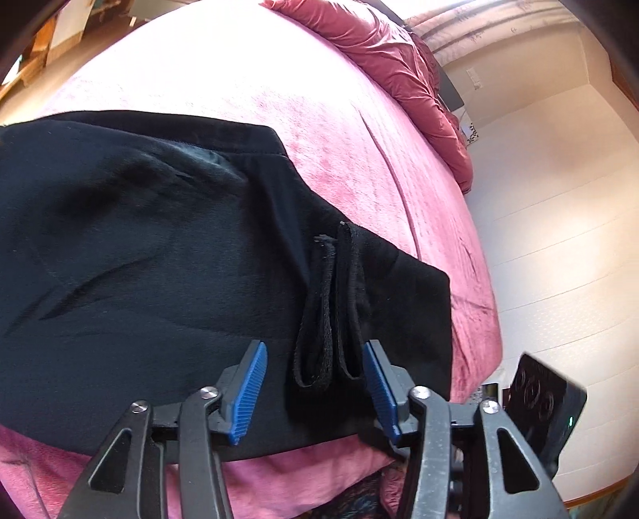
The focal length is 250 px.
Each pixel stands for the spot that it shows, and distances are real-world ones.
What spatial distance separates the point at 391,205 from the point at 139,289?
1.167ft

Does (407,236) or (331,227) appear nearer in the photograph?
(331,227)

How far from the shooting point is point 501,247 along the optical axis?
162.4 cm

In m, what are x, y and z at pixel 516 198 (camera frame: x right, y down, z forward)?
(1.735, -0.686, 1.500)

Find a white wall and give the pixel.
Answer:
(559, 239)

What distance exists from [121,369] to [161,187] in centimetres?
11.4

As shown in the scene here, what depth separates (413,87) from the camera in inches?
30.76

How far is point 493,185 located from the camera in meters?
1.663

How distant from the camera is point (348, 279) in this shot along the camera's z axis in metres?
0.190

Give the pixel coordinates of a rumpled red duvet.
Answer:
(395,67)

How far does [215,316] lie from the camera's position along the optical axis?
14.1 centimetres

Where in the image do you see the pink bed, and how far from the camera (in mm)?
(340,132), 331 mm

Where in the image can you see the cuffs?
[331,303]

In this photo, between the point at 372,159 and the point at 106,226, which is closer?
the point at 106,226

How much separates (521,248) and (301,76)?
6.811ft

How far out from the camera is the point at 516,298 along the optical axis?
4.900 ft

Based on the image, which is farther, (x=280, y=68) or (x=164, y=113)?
(x=280, y=68)

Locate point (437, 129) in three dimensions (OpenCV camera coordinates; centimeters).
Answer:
(60.9, -73.6, 94.6)

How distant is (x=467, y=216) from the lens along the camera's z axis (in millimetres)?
1038

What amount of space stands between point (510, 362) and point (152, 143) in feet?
7.486

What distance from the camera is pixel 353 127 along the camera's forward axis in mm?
374
